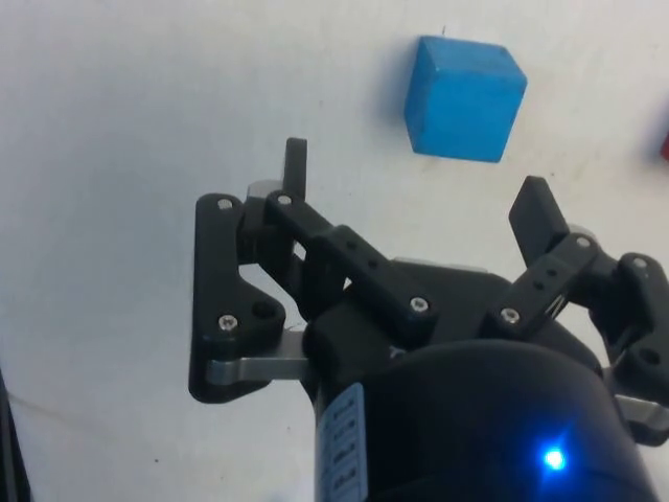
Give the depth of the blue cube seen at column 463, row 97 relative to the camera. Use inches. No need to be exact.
13 inches
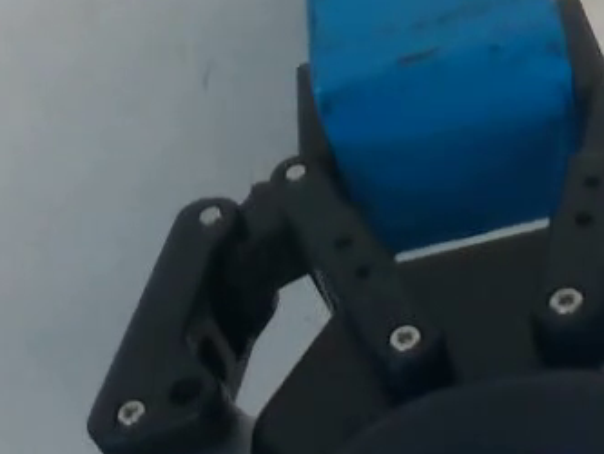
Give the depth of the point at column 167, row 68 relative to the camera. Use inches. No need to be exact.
15 inches
